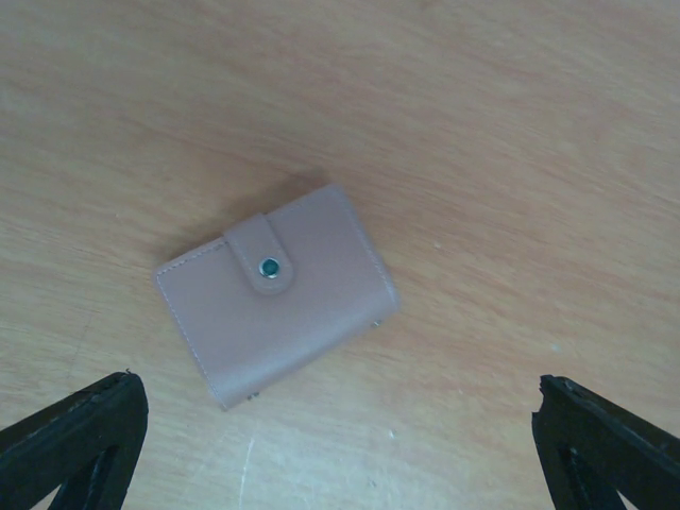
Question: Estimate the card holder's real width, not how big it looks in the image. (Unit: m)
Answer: approximately 0.104 m

